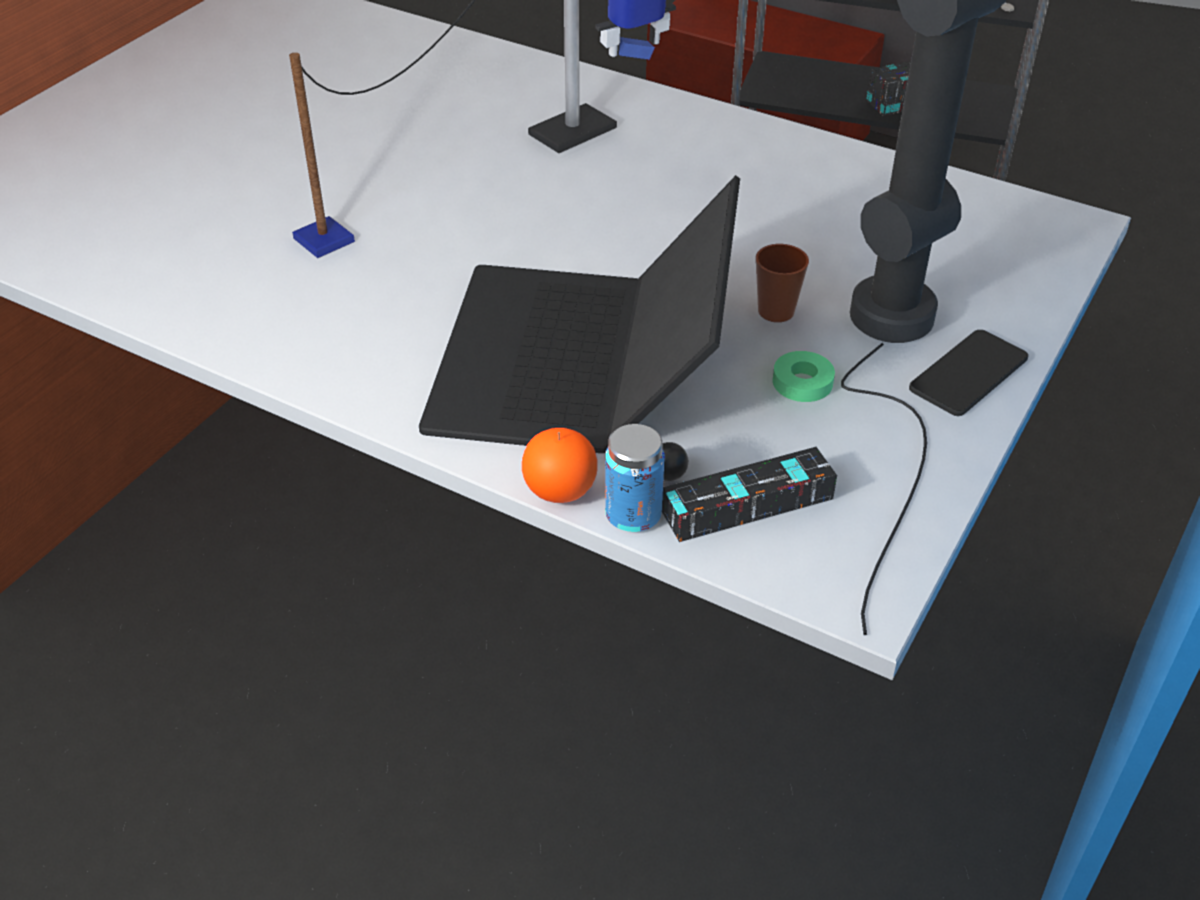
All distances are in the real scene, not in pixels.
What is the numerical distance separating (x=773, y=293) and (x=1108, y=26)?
2.896m

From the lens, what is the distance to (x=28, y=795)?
2135 millimetres

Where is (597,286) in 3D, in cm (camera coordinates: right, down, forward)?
(-0.3, -20.9, 175.1)

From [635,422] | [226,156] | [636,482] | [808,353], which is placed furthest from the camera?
[226,156]

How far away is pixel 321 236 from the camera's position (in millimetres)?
1824

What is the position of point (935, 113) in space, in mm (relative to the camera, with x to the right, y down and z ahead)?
(365, -366, 1494)

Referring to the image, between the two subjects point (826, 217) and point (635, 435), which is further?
point (826, 217)

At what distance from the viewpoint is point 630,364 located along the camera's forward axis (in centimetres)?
160.6

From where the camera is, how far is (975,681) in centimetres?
230.4

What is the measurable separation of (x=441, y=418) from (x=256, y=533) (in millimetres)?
1095

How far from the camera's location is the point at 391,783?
2154 millimetres

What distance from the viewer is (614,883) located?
2.031m

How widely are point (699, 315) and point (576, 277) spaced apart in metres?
0.318

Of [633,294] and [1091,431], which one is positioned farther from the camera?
[1091,431]

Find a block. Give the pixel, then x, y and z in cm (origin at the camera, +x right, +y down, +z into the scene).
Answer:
(635, 48), at (4.9, -55.2, 188.6)

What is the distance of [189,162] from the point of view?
198.5cm

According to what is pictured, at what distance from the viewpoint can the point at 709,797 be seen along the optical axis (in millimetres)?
2139

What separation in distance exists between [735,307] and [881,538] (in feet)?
1.374

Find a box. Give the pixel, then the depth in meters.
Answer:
(748, 493), 1.444 meters
